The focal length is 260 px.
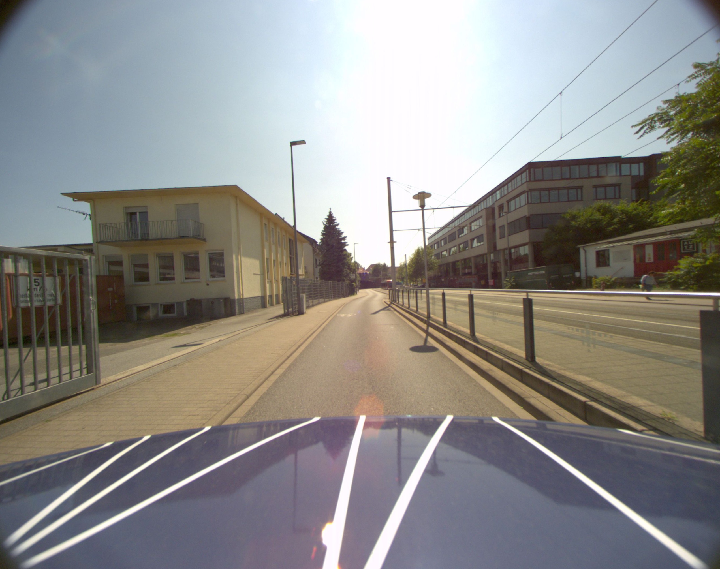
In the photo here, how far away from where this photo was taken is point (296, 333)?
8952 millimetres

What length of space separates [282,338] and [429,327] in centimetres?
468

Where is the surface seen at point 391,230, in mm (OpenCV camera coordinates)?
(2552, -4338, 20739)

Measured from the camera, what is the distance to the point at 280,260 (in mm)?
23031

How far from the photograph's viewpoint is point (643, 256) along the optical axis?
20.4m

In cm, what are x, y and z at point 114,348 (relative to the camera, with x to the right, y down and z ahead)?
(-806, 212, 857)

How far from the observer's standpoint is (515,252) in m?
41.1

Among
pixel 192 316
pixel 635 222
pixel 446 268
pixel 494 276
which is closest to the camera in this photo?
pixel 192 316

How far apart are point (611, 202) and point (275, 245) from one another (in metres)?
44.0

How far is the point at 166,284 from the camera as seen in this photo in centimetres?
1518

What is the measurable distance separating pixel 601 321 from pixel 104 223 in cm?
2383

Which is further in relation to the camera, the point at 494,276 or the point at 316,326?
the point at 494,276

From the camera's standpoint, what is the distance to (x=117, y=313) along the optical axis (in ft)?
44.8

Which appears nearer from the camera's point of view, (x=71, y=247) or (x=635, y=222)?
(x=71, y=247)

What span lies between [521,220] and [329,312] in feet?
113

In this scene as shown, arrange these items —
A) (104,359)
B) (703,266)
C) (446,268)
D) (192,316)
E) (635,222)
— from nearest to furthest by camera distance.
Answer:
(104,359), (192,316), (703,266), (635,222), (446,268)

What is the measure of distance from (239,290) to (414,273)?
2532 inches

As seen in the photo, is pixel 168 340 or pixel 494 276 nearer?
pixel 168 340

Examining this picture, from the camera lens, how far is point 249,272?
17096 mm

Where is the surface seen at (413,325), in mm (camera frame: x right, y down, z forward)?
(2016, 1522, 9558)

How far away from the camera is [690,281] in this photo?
621 inches

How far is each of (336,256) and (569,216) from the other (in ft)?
93.1

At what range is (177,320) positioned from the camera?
14890mm
